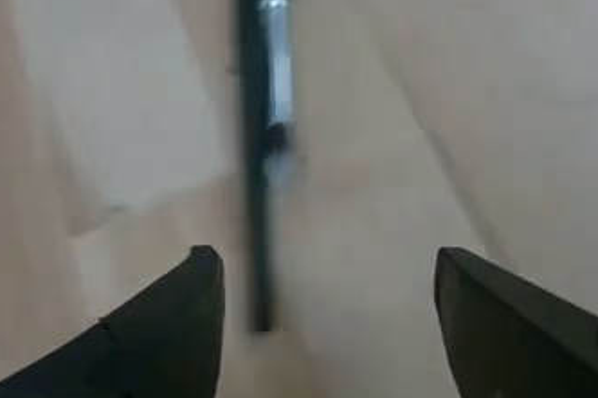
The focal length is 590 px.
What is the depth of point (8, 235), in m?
0.14
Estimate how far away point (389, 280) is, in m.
0.12
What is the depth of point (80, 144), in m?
0.15
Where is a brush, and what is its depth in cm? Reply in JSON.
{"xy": [258, 112], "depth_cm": 14.2}
